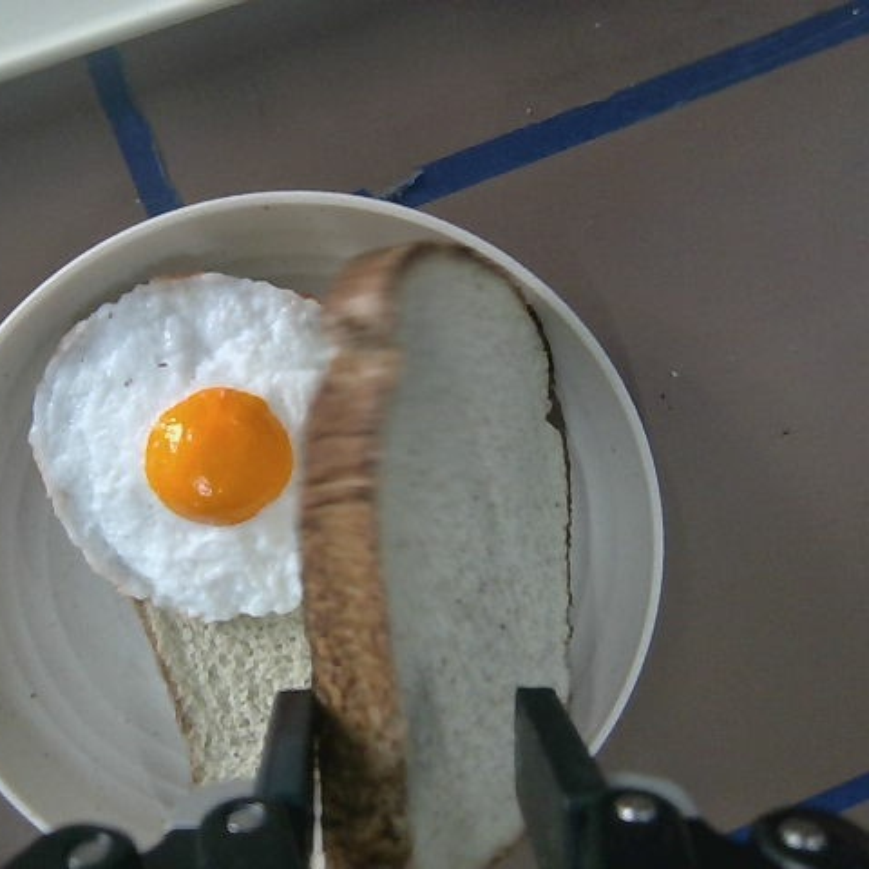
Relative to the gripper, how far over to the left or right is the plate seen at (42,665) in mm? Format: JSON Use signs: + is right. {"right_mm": -99}
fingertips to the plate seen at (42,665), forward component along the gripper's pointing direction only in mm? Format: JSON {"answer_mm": 74}
